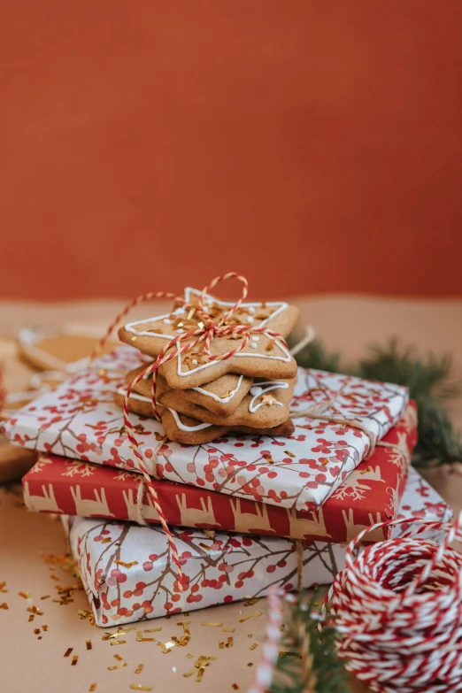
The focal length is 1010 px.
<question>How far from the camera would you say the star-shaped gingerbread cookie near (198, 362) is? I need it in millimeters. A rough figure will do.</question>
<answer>Seen from the camera, the star-shaped gingerbread cookie near (198, 362) lies at a depth of 529 mm.</answer>
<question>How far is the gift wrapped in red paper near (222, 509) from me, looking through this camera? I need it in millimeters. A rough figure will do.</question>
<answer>Judging by eye, the gift wrapped in red paper near (222, 509) is 533 mm from the camera.</answer>
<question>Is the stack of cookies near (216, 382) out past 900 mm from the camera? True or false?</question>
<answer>False.</answer>
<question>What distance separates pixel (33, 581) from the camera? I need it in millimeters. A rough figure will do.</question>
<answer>Pixel (33, 581) has a depth from the camera of 560 mm.</answer>
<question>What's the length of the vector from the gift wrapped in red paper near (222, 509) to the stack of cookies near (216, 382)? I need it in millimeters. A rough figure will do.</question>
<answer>distance from the gift wrapped in red paper near (222, 509) to the stack of cookies near (216, 382) is roughly 67 mm</answer>
